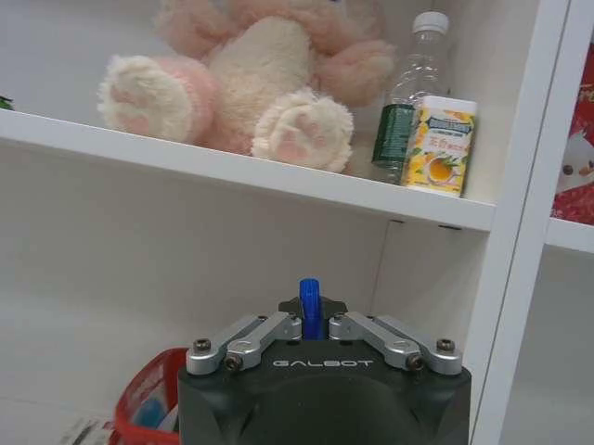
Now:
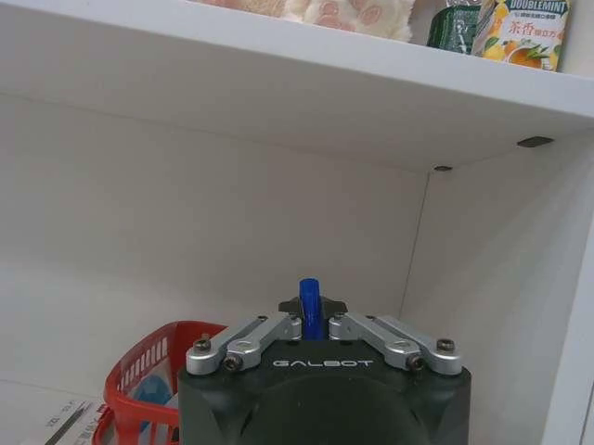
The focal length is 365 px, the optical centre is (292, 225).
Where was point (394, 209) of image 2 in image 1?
[360, 250]
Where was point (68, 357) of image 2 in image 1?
[75, 379]
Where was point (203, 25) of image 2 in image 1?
[192, 162]
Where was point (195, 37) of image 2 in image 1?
[186, 170]
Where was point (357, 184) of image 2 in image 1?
[328, 228]
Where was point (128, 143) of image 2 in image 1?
[128, 193]
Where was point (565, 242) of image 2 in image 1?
[461, 313]
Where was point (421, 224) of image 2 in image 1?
[382, 264]
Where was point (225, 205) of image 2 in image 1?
[213, 247]
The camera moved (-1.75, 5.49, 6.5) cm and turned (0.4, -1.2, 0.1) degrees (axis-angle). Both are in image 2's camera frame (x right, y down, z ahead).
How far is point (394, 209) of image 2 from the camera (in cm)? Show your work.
Match in image 1: (360, 250)
Lens distortion: small
Without the rotation = (360, 250) rotated by (-0.4, 1.2, -0.1) degrees = (368, 253)
Parallax in y = 253 - 209 = 44 px
Pixels from centre = 253 - 225 = 28 px
Depth = (focal length * move down - pixels from centre * move ahead) / parallax = (365 * 5.49 - 28 * 6.5) / 44 = (2003.85 - 182) / 44 = 1821.85 / 44 = 41.4 cm
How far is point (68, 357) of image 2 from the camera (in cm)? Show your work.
Match in image 1: (75, 379)
Lens distortion: small
Without the rotation = (75, 379) rotated by (-0.4, 1.2, -0.1) degrees = (85, 380)
Parallax in y = 380 - 357 = 23 px
Pixels from centre = 380 - 225 = 155 px
Depth = (focal length * move down - pixels from centre * move ahead) / parallax = (365 * 5.49 - 155 * 6.5) / 23 = (2003.85 - 1007.5) / 23 = 996.35 / 23 = 43.3 cm
